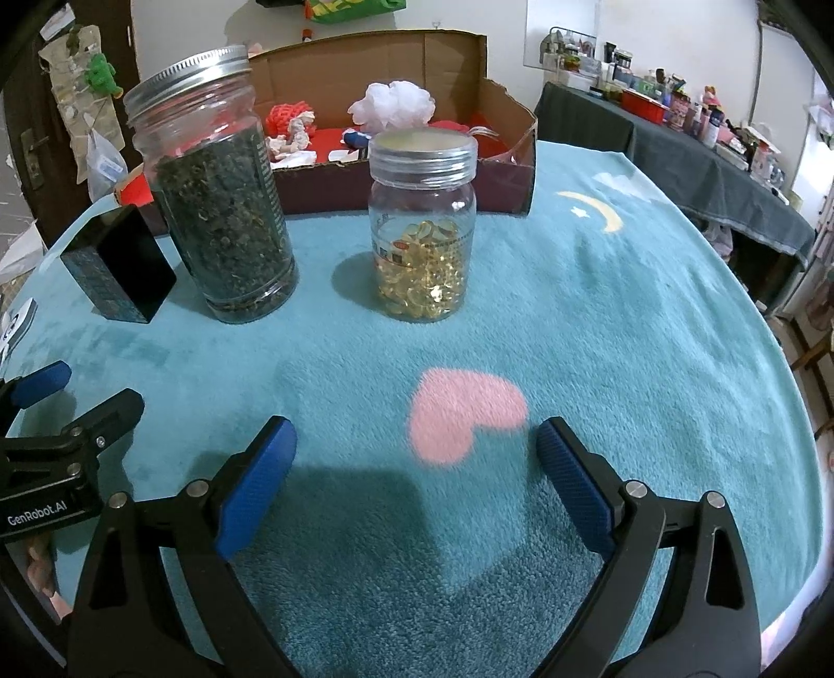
Question: Sweeping your gaze down the frame from its upper edge, which would you notice first, the pouf or the pink heart?
Answer: The pouf

Question: Would `dist(the pink heart) < dist(the pouf)` evaluate to true, with dist measured from the camera?
Answer: Yes

